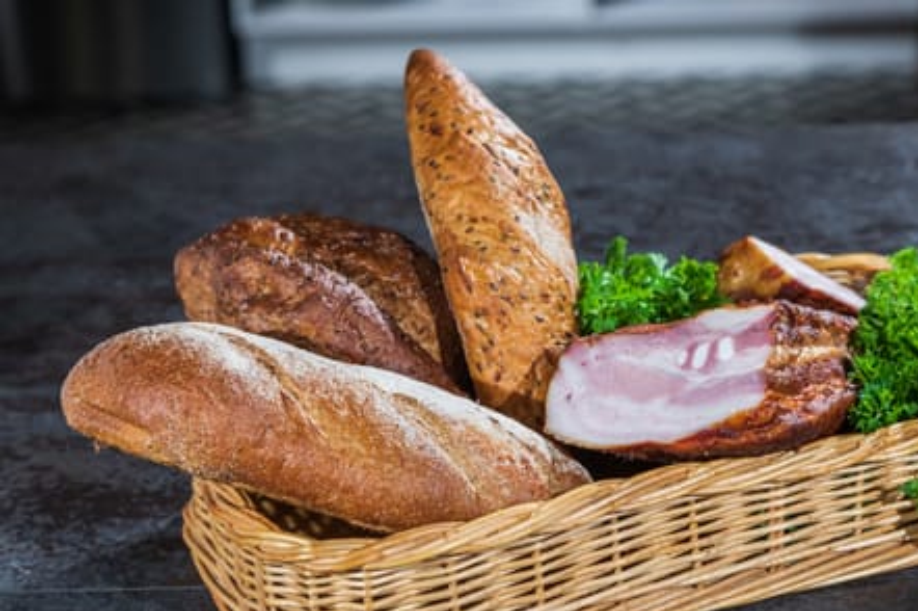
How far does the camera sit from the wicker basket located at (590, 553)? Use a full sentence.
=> In camera coordinates, the wicker basket located at (590, 553) has a depth of 1.142 m.
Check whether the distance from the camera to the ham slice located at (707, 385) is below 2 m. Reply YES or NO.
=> YES
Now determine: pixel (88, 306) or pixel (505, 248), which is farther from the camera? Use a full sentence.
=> Ranking pixel (88, 306) and pixel (505, 248) by depth, the farther comes out as pixel (88, 306).
